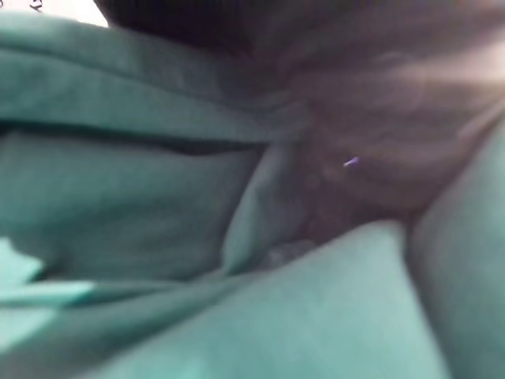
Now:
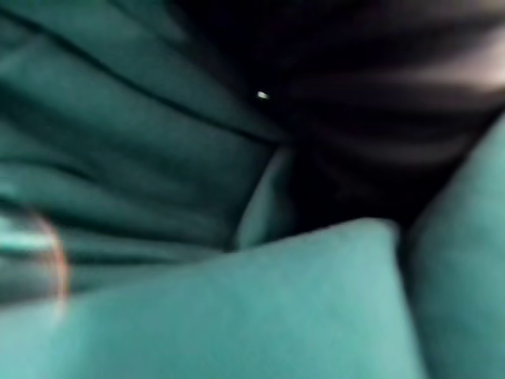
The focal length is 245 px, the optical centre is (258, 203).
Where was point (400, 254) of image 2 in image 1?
on the gripper
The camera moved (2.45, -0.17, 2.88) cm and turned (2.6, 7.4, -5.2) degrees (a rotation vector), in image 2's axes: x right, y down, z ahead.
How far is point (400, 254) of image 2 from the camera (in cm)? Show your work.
Match in image 1: it moves with the camera, so can't triangulate
Depth ~ 6.1 cm
